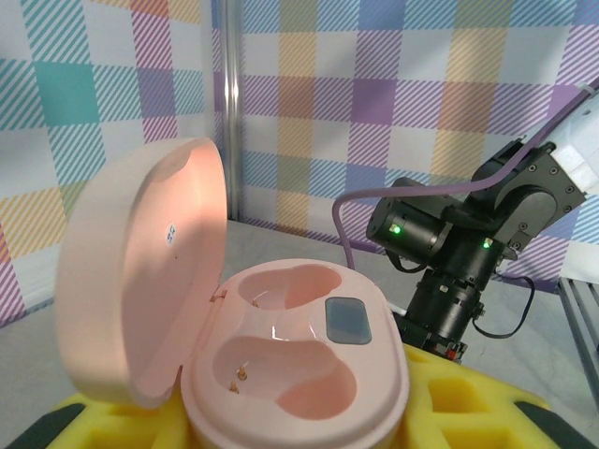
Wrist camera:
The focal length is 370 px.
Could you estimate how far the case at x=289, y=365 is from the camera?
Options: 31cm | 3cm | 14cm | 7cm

7cm

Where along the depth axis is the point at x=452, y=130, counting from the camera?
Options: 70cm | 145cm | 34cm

70cm

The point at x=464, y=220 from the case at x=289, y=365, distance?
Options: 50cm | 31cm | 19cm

31cm

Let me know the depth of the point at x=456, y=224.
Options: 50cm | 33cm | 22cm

33cm

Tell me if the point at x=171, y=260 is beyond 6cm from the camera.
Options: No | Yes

Yes

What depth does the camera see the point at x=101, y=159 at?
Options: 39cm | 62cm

62cm

